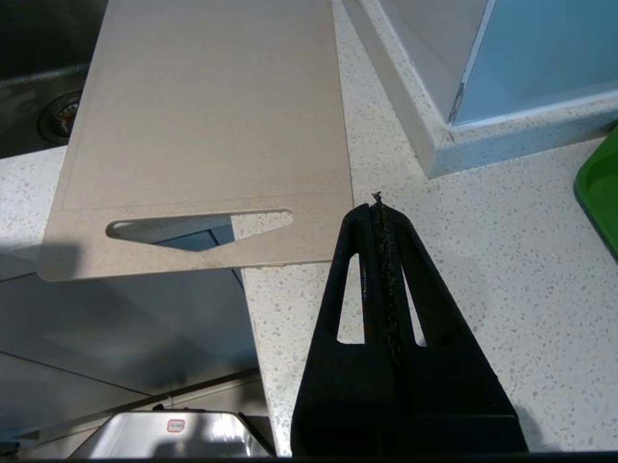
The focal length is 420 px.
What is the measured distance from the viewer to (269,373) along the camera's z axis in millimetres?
289

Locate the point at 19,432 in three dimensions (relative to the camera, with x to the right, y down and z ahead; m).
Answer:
(-0.649, 0.452, 0.963)

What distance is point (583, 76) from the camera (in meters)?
0.307

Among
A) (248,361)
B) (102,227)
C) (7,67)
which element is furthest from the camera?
(248,361)

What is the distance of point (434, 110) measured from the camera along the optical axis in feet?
1.087

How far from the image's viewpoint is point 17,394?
720 millimetres

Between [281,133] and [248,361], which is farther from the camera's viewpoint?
[248,361]

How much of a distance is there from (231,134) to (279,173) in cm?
6.5

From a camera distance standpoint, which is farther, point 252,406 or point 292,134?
point 252,406

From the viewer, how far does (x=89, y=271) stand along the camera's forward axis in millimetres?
332

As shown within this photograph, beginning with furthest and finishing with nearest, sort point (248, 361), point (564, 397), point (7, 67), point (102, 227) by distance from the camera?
point (248, 361) > point (7, 67) > point (102, 227) > point (564, 397)

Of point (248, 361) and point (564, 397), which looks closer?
point (564, 397)

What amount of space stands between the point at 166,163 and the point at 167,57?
13.5cm

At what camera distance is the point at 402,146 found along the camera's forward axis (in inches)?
14.65

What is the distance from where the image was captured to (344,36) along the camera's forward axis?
439 mm

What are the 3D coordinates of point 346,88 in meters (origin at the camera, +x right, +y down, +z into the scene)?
(0.036, -0.141, 0.407)

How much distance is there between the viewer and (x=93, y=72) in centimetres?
43.1

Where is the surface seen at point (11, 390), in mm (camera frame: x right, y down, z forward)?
(-480, 257, 694)

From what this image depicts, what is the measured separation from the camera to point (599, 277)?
0.309 metres

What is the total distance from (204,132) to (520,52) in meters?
0.268

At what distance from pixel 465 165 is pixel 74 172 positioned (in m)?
0.341

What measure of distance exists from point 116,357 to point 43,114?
0.423 meters

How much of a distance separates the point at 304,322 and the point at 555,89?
0.871 feet
